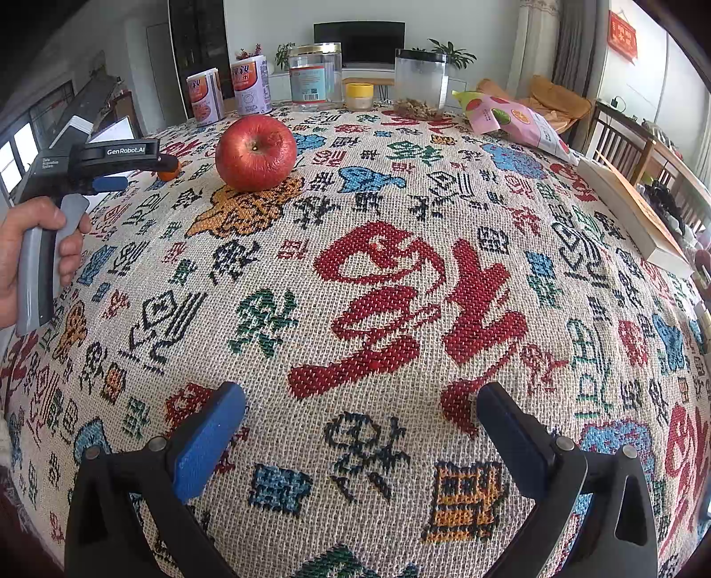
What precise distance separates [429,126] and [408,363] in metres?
0.35

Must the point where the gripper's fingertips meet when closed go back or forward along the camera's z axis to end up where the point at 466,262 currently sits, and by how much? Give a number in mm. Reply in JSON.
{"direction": "forward", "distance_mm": 26}

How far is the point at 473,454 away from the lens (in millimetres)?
93

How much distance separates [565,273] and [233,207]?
254 mm

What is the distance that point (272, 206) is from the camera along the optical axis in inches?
7.34

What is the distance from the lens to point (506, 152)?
279 millimetres

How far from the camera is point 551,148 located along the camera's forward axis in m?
0.28

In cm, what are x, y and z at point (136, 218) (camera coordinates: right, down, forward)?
(-23.0, -9.0, 20.2)

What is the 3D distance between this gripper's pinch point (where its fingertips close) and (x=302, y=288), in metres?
0.06

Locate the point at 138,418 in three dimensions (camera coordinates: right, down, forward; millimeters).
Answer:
(-112, 57, 96)

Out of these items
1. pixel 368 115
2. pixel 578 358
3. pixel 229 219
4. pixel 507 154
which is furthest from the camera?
pixel 368 115

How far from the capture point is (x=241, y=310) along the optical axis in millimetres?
135

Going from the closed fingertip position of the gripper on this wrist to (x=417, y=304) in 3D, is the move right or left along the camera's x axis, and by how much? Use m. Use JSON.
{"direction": "right", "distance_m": 0.029}

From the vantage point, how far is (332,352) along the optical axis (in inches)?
4.78

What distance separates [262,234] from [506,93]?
2167 millimetres

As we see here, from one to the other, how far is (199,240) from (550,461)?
0.733 ft

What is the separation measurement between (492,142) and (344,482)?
1.333 ft

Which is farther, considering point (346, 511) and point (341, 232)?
point (341, 232)

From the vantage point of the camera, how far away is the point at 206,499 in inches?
3.11

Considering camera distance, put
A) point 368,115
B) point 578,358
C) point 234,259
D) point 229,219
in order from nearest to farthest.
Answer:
1. point 578,358
2. point 234,259
3. point 229,219
4. point 368,115

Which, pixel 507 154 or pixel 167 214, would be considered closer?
pixel 167 214

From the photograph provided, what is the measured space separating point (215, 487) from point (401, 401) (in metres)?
0.09

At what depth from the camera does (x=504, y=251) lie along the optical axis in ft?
0.53

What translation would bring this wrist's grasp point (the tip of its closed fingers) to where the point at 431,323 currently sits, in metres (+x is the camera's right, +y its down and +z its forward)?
(0.034, -0.028, 0.001)

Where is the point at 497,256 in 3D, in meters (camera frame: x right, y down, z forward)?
(0.088, -0.032, 0.158)

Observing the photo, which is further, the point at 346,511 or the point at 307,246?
the point at 307,246

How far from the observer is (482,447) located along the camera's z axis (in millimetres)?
94
